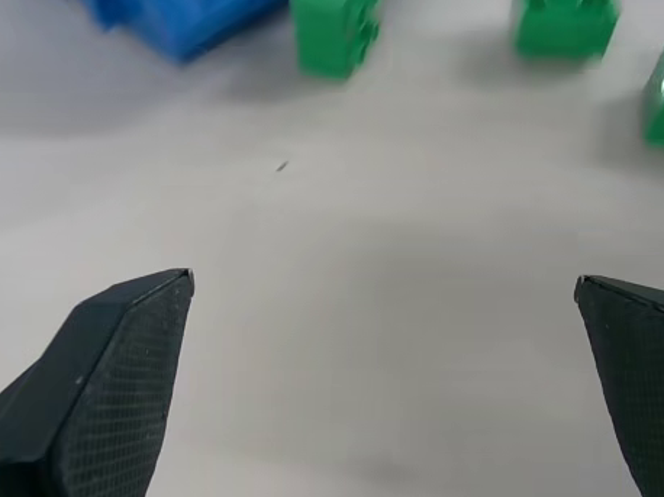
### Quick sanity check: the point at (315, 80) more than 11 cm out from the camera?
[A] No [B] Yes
B

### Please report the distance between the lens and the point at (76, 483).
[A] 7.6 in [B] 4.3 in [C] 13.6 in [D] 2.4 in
D

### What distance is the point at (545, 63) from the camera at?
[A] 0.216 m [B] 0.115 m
A

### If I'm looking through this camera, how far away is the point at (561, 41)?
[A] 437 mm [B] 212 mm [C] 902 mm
B

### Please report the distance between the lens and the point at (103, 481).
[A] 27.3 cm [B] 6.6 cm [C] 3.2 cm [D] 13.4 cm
B

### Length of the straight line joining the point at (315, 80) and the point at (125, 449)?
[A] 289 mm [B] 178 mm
B

